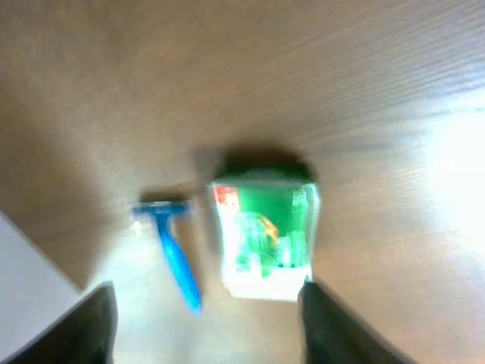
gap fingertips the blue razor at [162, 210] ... 13.0 cm
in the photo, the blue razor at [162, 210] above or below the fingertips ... Above
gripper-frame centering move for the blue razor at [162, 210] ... Left 2.4 cm / down 3.9 cm
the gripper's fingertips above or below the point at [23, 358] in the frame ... Above
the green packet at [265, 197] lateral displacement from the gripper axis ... Right 3.7 cm
